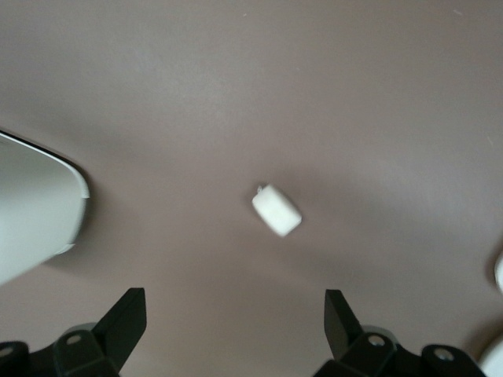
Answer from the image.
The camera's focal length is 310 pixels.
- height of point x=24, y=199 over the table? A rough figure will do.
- It's 10 cm up.
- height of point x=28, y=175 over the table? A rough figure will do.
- Its height is 8 cm.
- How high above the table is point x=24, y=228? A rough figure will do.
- Its height is 11 cm.
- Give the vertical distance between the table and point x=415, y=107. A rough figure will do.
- Its height is 0 cm.
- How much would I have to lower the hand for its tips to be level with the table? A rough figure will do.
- I'd estimate 24 cm.
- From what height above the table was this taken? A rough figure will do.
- It's 39 cm up.
